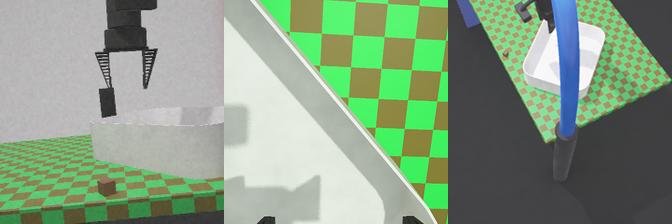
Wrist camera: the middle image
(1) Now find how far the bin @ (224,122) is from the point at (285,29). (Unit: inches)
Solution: 4.2 inches
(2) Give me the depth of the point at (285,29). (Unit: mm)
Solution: 258 millimetres
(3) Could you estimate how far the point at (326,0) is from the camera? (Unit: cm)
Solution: 25.5 centimetres
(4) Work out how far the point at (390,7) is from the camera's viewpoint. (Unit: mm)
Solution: 263 millimetres
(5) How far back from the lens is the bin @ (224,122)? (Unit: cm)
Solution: 26.9 centimetres
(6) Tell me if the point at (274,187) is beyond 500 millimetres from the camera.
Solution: no
